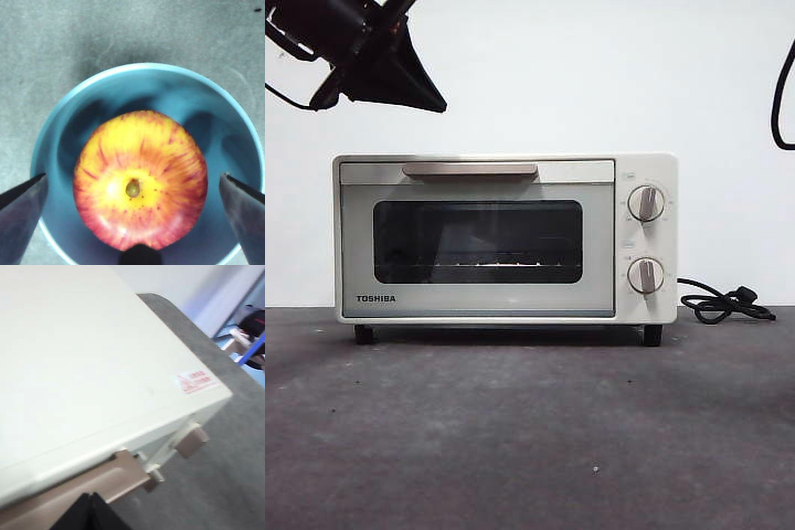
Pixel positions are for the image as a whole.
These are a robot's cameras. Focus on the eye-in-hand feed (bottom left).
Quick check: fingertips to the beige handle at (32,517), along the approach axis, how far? Approximately 5.1 cm.
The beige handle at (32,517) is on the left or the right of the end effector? I'd say left.
